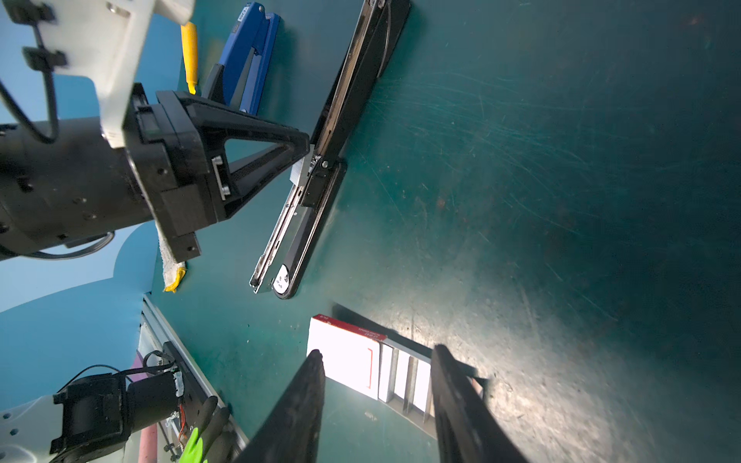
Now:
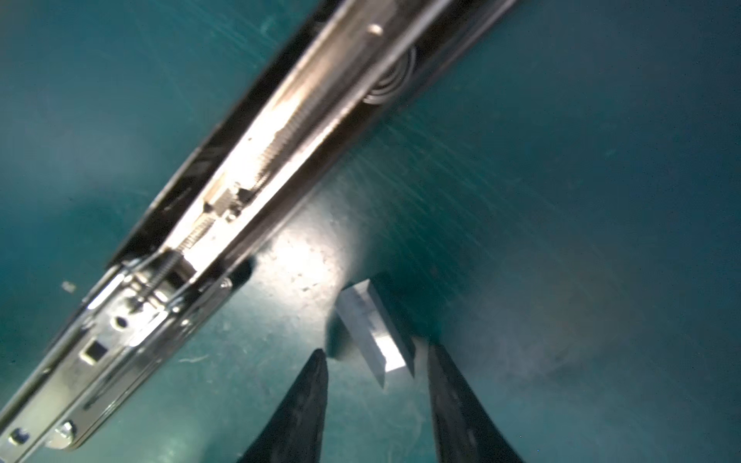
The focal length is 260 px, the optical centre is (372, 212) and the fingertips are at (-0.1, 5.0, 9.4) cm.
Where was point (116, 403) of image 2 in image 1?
[306, 251]
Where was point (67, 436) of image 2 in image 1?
[284, 281]
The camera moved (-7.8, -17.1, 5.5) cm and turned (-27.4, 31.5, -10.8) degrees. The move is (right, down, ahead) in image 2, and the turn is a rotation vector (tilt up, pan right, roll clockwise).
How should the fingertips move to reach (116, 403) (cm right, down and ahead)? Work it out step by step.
Match in image 1: (306, 251)
Lens distortion: small
With the camera's turn undone = (306, 251) rotated by (27.4, -31.5, 10.8) degrees = (94, 70)
Shift in y = 70 − 403 = -333 px
Pixels from centre = 70 − 212 = -142 px
Depth = (focal length × move down − pixels from centre × move ahead) ÷ shift = (260 × (-17.1) − (-142) × 5.5) ÷ (-333) = (-4446 − (-781)) ÷ (-333) = -3665 ÷ (-333) = 11.0 cm
Right of the camera ≈ -10.8 cm
Down from the camera ≈ 7.6 cm
From the fingertips = (right, down, depth) − fingertips = (-10.8, 7.6, 11.0) − (-0.1, 5.0, 9.4) = (-10.7, 2.6, 1.6) cm
Between the fingers? no
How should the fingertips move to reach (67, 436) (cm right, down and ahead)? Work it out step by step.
Match in image 1: (284, 281)
Lens distortion: small
With the camera's turn undone = (284, 281) rotated by (27.4, -31.5, 10.8) degrees = (52, 108)
Shift in y = 108 − 436 = -328 px
Pixels from centre = 108 − 212 = -104 px
Depth = (focal length × move down − pixels from centre × move ahead) ÷ shift = (260 × (-17.1) − (-104) × 5.5) ÷ (-328) = (-4446 − (-572)) ÷ (-328) = -3874 ÷ (-328) = 11.8 cm
Right of the camera ≈ -13.8 cm
Down from the camera ≈ 9.5 cm
From the fingertips = (right, down, depth) − fingertips = (-13.8, 9.5, 11.8) − (-0.1, 5.0, 9.4) = (-13.7, 4.5, 2.4) cm
Between the fingers? no
